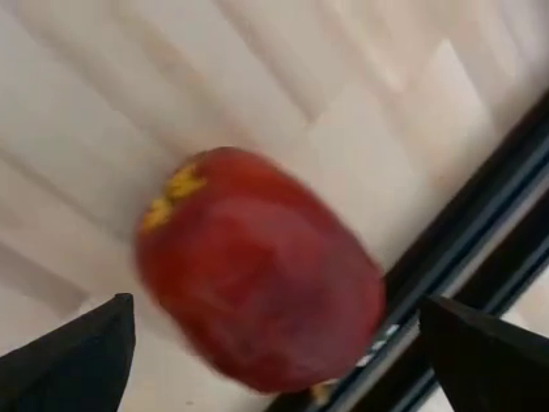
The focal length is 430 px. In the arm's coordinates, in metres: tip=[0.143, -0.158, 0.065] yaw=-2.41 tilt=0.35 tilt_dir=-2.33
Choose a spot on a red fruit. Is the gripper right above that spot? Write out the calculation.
Red fruit: pixel (262, 308)
Spot straight below the gripper: (260, 280)
Error right in the picture ≈ 0.000 m
Error up in the picture ≈ -0.008 m
Picture right, in the arm's axes = (cos(yaw), sin(yaw)) = (cos(-2.41), sin(-2.41)) = (-0.744, -0.668)
Picture up, in the arm's axes = (-sin(yaw), cos(yaw)) = (0.668, -0.744)
Move = error right × picture right + error up × picture up = 0.000 × (-0.744, -0.668) + (-0.008) × (0.668, -0.744) = (-0.005, 0.006) m
Goal = tip + move = (0.143, -0.158) + (-0.005, 0.006) = (0.138, -0.152) m
Length of the move = √((-0.005)² + 0.006²) = 0.008 m
Lined up (within 0.02 m)? 0.008 < 0.02, so yes
